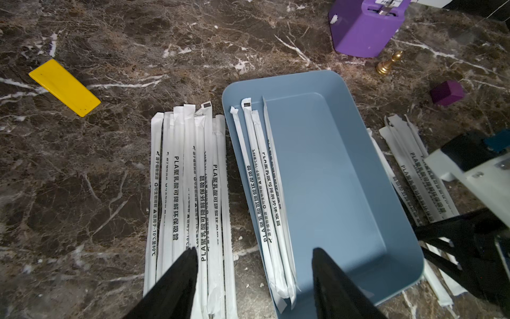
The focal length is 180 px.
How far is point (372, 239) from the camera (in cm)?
24.2
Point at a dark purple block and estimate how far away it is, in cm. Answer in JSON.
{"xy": [447, 93], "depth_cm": 32.2}
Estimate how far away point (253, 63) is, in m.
0.299
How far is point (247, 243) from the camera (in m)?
0.218
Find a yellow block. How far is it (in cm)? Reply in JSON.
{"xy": [50, 74], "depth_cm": 20.3}
